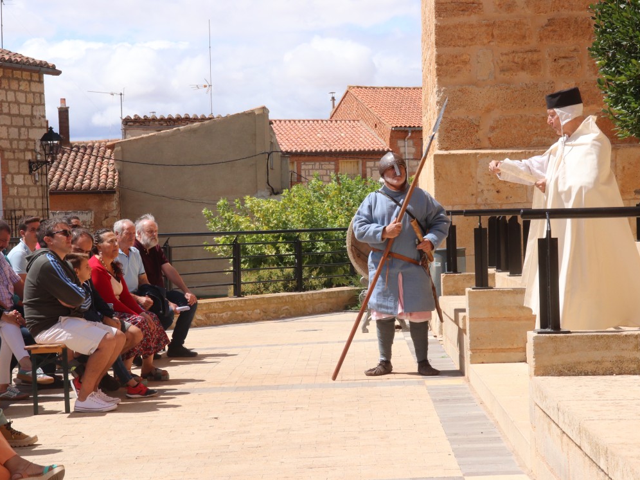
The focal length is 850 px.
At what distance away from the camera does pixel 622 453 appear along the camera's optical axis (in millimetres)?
2753

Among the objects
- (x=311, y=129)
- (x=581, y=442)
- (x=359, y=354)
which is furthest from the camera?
(x=311, y=129)

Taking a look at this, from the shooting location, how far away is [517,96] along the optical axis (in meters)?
9.78

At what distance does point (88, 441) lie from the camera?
5615 millimetres

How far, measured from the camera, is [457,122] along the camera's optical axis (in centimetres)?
978

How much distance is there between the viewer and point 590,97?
9.68m

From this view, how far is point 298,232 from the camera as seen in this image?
14.9m

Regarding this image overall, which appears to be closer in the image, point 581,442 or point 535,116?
point 581,442

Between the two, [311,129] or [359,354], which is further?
[311,129]

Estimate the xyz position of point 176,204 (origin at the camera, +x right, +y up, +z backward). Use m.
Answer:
(-5.57, 1.37, -32.96)

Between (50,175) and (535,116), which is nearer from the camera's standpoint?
(535,116)

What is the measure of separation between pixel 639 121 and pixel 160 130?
29923mm

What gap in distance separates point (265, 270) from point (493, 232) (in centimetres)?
837

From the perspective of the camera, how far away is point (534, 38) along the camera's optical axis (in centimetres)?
974

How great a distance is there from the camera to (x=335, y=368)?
7.90 metres

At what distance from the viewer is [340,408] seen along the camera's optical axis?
623 centimetres

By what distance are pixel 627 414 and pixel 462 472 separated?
130 centimetres

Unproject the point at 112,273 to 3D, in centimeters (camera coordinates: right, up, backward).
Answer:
(-194, -31, -791)

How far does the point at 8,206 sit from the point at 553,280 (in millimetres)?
25924

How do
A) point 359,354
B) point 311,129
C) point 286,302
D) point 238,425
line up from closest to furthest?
1. point 238,425
2. point 359,354
3. point 286,302
4. point 311,129

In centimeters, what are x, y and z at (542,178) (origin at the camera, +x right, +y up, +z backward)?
(166, 46, -639)

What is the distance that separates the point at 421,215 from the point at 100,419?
3189 millimetres

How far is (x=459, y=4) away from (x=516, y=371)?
5053 mm
